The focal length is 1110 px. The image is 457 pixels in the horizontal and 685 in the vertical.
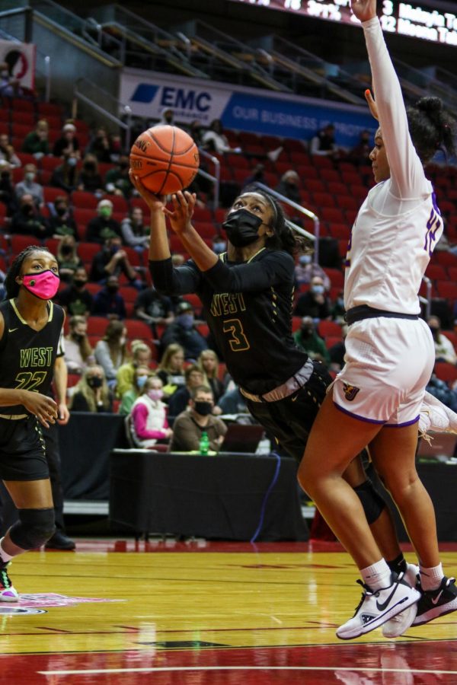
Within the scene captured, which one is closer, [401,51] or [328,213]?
[328,213]

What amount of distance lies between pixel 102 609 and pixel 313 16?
17.2 metres

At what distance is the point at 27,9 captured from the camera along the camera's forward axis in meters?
21.1

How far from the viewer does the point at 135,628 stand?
14.3 feet

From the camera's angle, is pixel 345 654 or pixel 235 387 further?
pixel 235 387

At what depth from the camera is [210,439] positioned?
10.2 m

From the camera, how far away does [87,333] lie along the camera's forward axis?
13047 mm

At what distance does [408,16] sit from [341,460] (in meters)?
19.0

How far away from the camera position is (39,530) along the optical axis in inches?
196

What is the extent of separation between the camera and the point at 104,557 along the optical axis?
7949 mm

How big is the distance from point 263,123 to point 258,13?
149 inches

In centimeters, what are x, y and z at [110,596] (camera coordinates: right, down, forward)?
(-59, 127, 558)

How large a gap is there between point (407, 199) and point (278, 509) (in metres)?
6.33

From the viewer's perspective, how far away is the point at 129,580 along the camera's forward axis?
254 inches

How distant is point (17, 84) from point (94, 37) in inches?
107

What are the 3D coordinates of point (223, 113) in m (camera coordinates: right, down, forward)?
(-0.10, -4.46, 21.70)

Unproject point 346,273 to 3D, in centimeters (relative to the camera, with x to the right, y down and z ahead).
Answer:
(43, -25, 402)

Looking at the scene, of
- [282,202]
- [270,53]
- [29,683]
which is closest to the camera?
[29,683]

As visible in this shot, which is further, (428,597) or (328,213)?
(328,213)

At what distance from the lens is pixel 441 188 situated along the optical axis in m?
22.9

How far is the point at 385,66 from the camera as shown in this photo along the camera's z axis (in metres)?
3.73

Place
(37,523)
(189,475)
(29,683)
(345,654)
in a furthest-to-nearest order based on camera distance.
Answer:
(189,475)
(37,523)
(345,654)
(29,683)

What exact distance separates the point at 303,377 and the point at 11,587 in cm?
183
